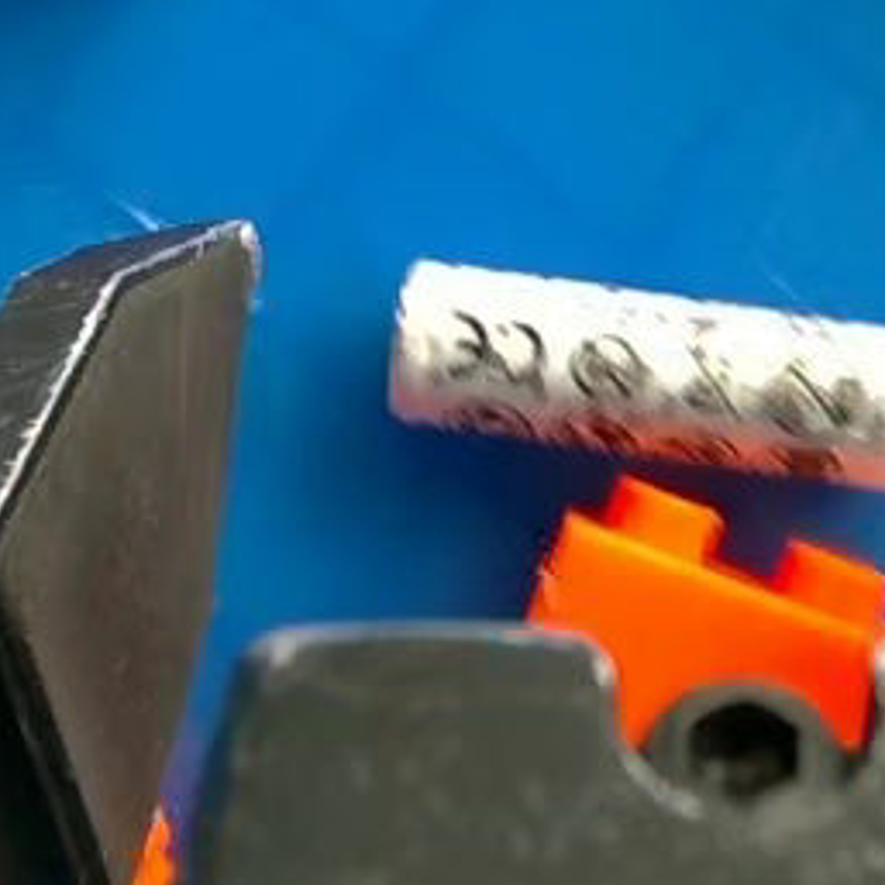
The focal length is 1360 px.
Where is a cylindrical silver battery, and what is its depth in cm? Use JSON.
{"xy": [635, 373], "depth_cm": 12.7}
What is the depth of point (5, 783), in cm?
6.5
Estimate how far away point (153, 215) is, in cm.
14.5
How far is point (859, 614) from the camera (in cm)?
12.0
